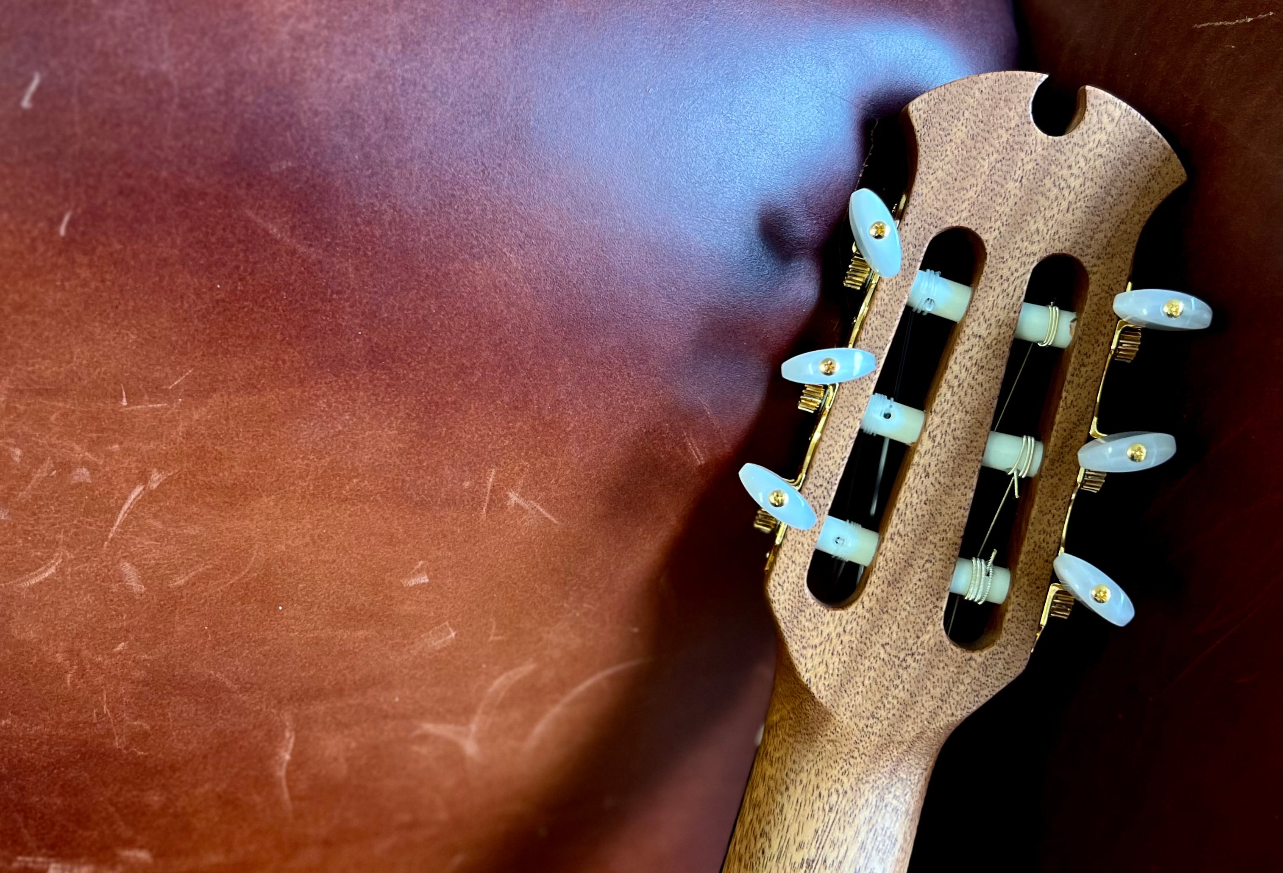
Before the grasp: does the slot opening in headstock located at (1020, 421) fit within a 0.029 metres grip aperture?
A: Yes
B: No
A
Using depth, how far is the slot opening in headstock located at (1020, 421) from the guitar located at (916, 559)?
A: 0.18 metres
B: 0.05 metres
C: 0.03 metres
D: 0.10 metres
B
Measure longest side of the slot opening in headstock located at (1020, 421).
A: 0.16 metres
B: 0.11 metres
B
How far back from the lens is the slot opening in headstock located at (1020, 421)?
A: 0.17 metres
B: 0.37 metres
B
